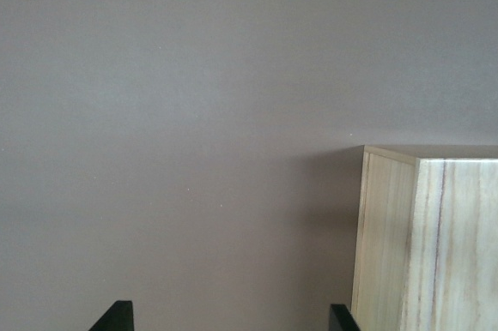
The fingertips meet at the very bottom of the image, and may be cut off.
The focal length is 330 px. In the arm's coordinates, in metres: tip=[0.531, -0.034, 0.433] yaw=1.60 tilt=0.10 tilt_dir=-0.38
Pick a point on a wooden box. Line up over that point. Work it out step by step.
Wooden box: at (440, 283)
Where the gripper would land: (256, 188)
Error right in the image ~ 0.224 m
Error up in the image ~ -0.087 m
Image right, in the arm's axes = (cos(yaw), sin(yaw)) = (cos(1.60), sin(1.60)) = (-0.029, 1.000)
Image up, in the arm's axes = (-sin(yaw), cos(yaw)) = (-1.000, -0.029)
Move = error right * image right + error up * image up = 0.224 * (-0.029, 1.000) + (-0.087) * (-1.000, -0.029) = (0.081, 0.227) m
Target = tip + move = (0.531, -0.034) + (0.081, 0.227) = (0.612, 0.193) m
Length of the move = sqrt(0.081**2 + 0.227**2) = 0.241 m
Lined up before moving (within 0.02 m)? 0.241 >= 0.02, so no
